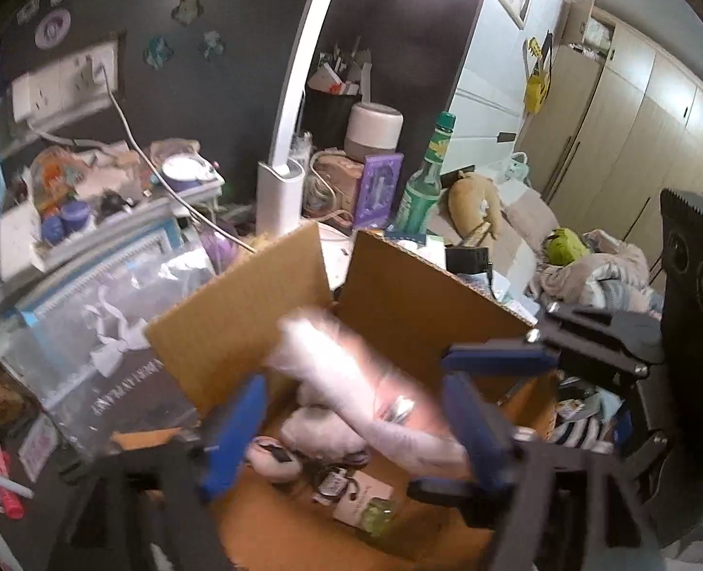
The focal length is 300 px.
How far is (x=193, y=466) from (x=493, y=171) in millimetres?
1553

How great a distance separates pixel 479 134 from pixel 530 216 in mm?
576

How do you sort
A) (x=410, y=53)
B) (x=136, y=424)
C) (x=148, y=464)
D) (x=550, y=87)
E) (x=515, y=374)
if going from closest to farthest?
1. (x=148, y=464)
2. (x=515, y=374)
3. (x=136, y=424)
4. (x=410, y=53)
5. (x=550, y=87)

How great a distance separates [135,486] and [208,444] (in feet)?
0.103

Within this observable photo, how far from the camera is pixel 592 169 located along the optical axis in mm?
1636

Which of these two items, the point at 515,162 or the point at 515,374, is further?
the point at 515,162

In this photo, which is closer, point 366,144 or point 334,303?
point 334,303

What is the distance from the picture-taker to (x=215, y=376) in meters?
0.151

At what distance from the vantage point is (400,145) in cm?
48.7

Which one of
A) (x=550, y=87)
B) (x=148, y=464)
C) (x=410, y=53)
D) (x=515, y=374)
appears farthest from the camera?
(x=550, y=87)

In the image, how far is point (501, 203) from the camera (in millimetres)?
1194

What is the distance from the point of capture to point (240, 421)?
90mm

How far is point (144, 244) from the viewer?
0.753 feet

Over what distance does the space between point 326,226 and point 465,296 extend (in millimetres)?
335

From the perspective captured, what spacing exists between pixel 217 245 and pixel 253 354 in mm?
199

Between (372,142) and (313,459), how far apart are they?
44.5 cm

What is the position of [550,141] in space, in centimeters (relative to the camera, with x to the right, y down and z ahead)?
(162.2, -120.8, 181.1)

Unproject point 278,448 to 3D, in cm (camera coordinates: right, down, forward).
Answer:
(-6.1, 13.3, 21.0)

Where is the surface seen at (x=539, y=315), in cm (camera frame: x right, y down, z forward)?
(31.7, 4.8, 42.4)

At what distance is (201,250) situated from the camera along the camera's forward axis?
0.259m

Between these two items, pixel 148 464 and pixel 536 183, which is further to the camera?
pixel 536 183

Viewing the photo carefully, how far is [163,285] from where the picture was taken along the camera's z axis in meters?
0.233

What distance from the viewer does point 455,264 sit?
0.414 meters
